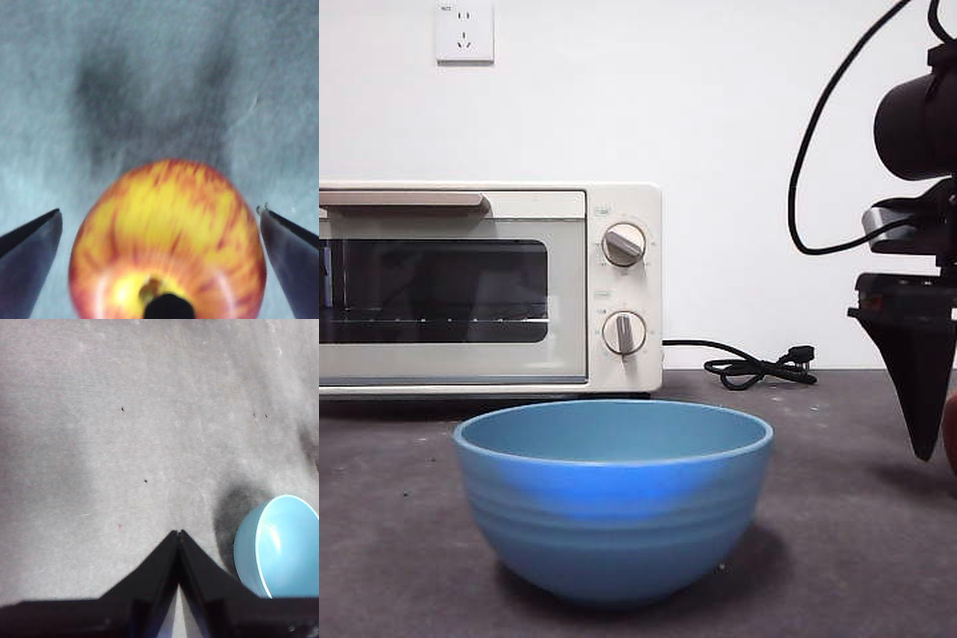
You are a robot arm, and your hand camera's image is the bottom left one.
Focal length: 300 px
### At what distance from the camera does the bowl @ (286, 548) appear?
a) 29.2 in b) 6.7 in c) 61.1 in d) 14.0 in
d

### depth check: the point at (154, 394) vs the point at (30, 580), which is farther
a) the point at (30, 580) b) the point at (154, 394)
b

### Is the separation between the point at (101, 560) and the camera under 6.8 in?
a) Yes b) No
b

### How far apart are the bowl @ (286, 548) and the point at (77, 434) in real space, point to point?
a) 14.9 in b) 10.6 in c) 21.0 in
b

